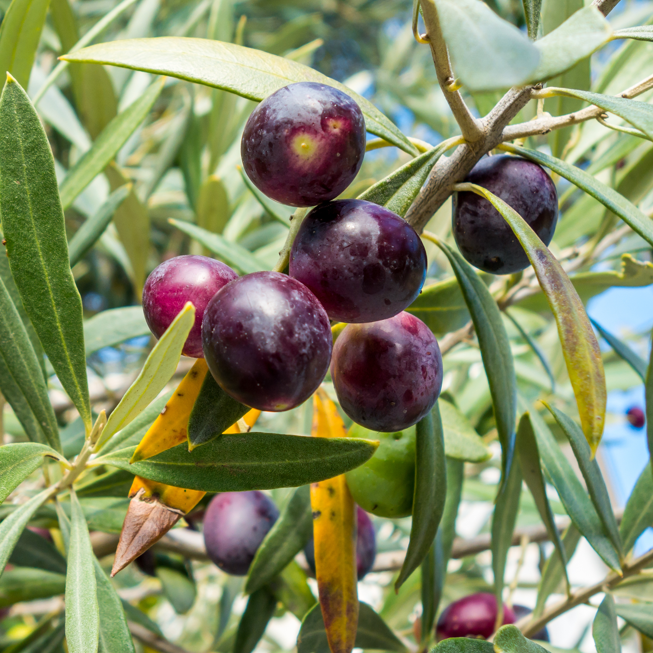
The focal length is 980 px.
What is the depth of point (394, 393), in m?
0.14
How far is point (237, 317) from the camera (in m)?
0.12
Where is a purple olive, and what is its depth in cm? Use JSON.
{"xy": [267, 341], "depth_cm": 12.3}
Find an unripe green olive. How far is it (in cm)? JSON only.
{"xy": [386, 474], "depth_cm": 18.8}
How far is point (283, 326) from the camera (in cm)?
12.4
